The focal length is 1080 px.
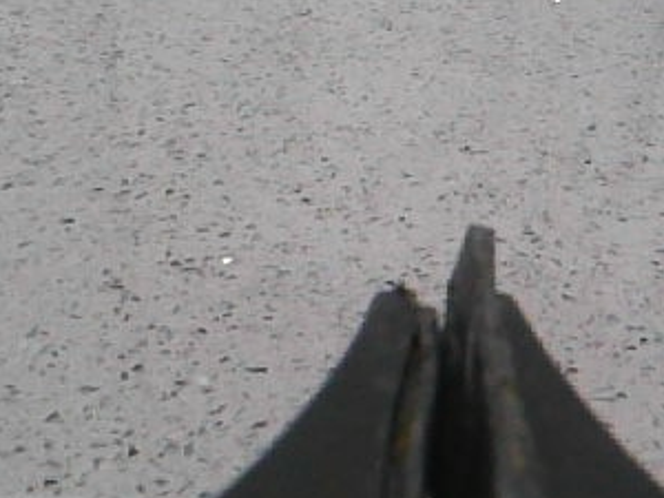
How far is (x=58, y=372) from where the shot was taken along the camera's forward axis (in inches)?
8.60

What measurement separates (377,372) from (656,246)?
173 millimetres

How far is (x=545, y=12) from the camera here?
1.235 ft

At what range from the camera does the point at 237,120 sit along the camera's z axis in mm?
301

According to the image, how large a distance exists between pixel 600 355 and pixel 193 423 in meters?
0.08

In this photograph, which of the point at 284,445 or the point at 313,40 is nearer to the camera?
the point at 284,445

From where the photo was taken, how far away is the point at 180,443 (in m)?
0.20

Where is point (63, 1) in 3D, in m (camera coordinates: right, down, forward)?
(-0.087, -0.081, 0.360)

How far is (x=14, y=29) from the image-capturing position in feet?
1.12

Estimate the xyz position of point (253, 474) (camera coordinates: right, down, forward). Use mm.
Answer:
(-6, 16, 84)

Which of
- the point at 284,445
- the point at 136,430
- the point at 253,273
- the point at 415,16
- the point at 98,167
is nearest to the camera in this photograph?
the point at 284,445

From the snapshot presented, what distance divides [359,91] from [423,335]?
0.21 m

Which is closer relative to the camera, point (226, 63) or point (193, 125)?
point (193, 125)

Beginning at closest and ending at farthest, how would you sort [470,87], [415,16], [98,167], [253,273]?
[253,273] → [98,167] → [470,87] → [415,16]

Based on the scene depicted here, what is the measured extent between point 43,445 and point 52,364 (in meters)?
0.02

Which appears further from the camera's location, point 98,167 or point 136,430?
point 98,167

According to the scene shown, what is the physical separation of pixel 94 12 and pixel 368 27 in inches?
3.47

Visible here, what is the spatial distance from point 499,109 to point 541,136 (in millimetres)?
18

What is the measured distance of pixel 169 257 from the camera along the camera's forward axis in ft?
0.82

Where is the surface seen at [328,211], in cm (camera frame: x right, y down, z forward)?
(-0.1, -0.9, 26.5)

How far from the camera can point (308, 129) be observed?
0.30 meters

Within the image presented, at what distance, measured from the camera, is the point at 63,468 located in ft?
0.65

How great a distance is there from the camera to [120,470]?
199 millimetres
